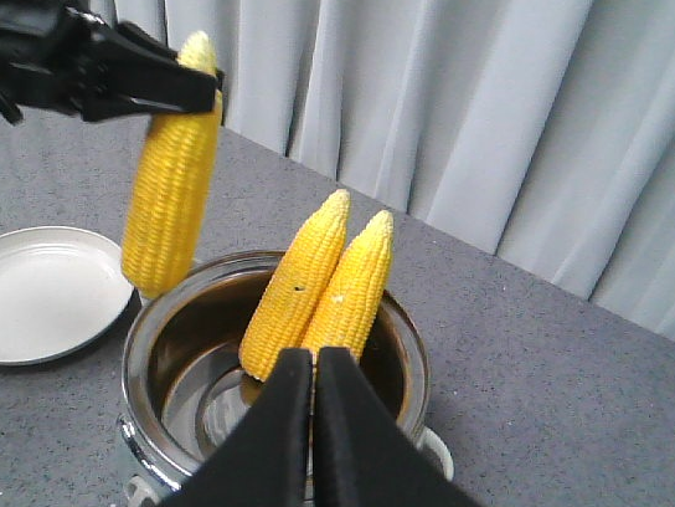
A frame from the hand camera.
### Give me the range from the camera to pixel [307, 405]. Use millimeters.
93

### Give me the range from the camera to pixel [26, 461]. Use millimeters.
521

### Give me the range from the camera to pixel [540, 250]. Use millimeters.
778

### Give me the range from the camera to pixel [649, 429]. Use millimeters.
632

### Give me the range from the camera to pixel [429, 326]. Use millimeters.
702

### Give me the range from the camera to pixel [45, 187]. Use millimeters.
802

